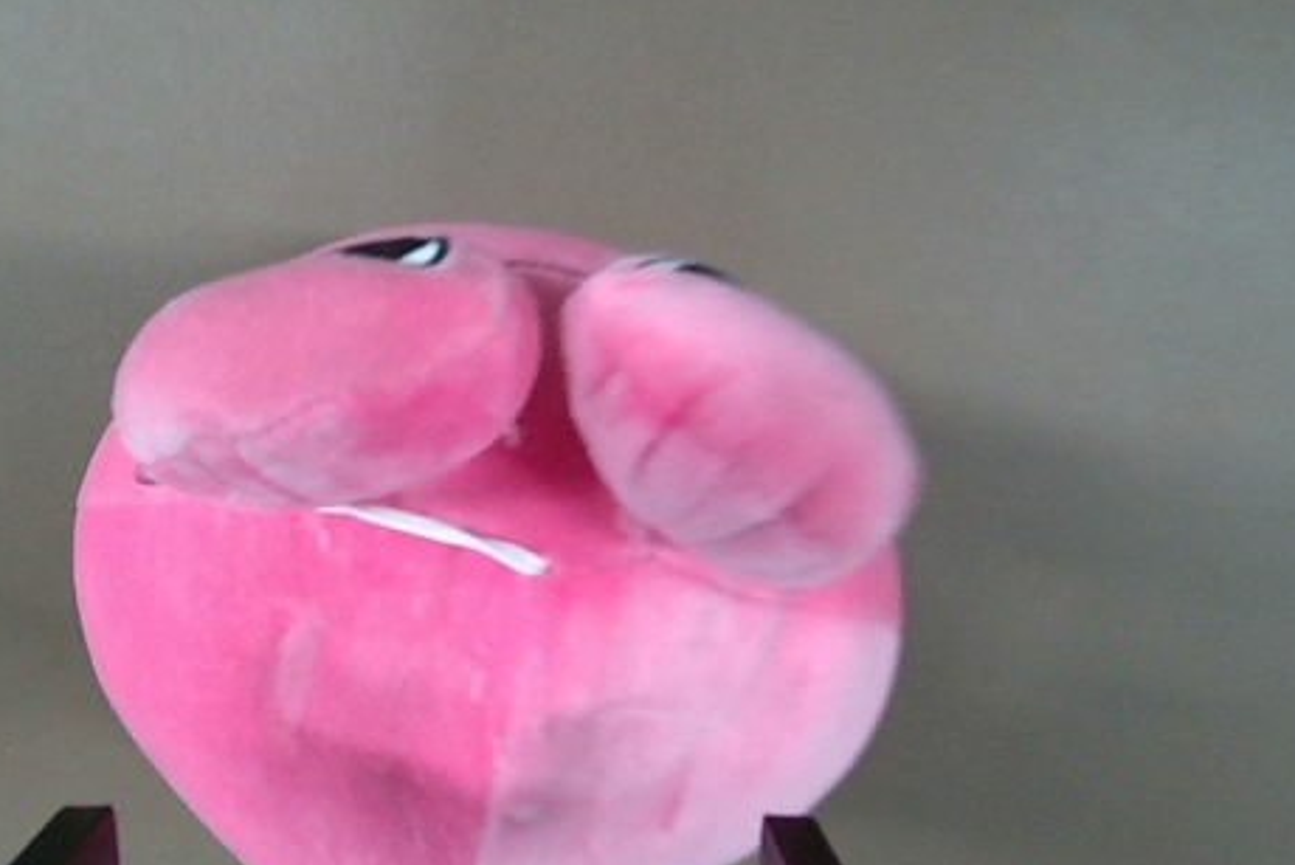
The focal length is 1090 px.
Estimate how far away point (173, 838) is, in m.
0.341
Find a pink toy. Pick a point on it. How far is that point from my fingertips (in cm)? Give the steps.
Where the fingertips would meet: pixel (450, 841), depth: about 16.4 cm
Pink toy: pixel (488, 564), depth: about 17.4 cm
Ahead = object depth - fingertip depth = 17.4 - 16.4 = 1.0 cm
Right of the fingertips: about 0.5 cm
Down from the fingertips: about -4.0 cm
Distance = sqrt(ahead^2 + right^2 + down^2) = sqrt(1.0^2 + 0.5^2 + (-4.0)^2) = 4.2 cm
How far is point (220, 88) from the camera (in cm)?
29.4
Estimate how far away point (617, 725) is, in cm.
18.6
